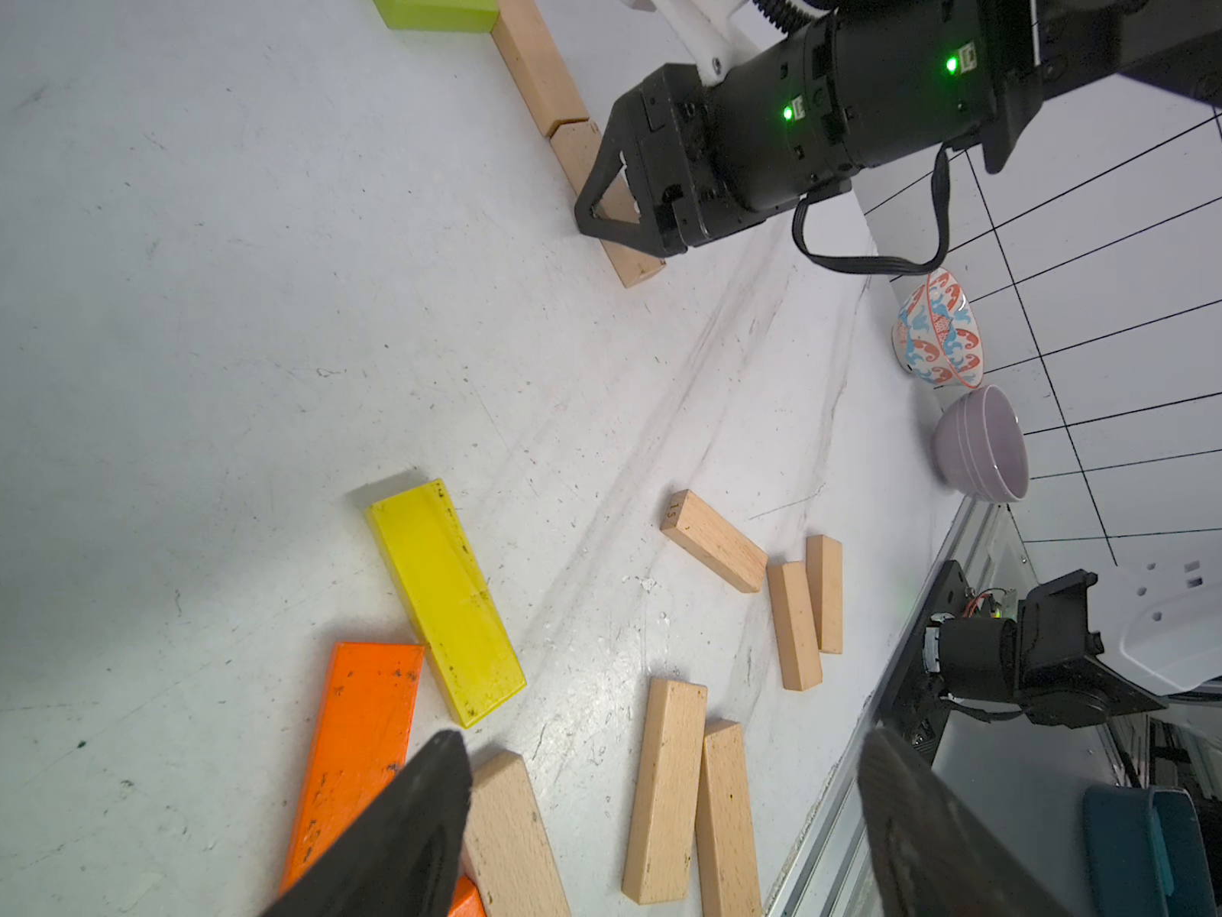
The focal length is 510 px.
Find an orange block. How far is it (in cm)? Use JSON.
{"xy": [360, 743], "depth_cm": 17.7}
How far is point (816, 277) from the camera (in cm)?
46.6
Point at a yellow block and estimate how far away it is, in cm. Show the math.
Pixel: (416, 523)
Edge pixels: (402, 492), (495, 708)
Size in the image = sqrt((495 - 402)**2 + (708 - 492)**2) = 235 px
True size ~ 8.8 cm
Depth = focal length * true size / size in the image = 510 * 8.8 / 235 = 19.1 cm
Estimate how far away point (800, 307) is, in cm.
43.9
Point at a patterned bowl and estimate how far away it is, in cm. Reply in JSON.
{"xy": [935, 332], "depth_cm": 49.8}
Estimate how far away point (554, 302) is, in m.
0.280
